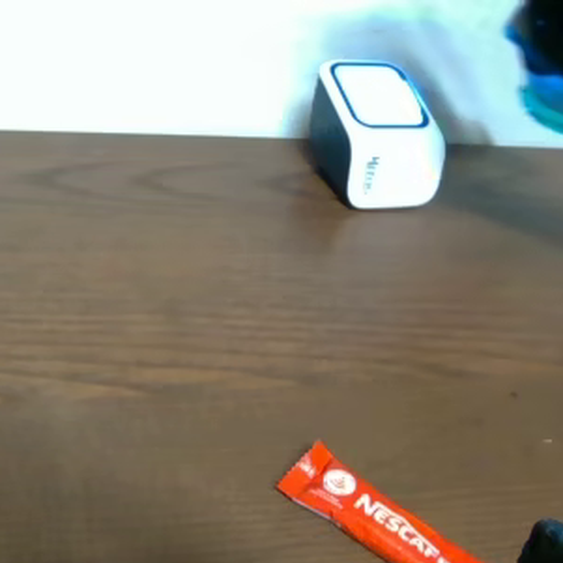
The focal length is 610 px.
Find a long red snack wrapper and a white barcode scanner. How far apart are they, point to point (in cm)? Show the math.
Long red snack wrapper: pixel (324, 487), depth ≈ 28.0 cm
White barcode scanner: pixel (378, 146), depth ≈ 48.5 cm
Difference in the image plane ≈ 23.4 cm
Depth difference = 48.5 − 28.0 = 20.5 cm
Total distance = √(difference in the image plane² + depth difference²) = √(23.4² + 20.5²) = 31.1 cm
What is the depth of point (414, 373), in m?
0.36
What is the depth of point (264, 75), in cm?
57.8
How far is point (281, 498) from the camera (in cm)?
28.4
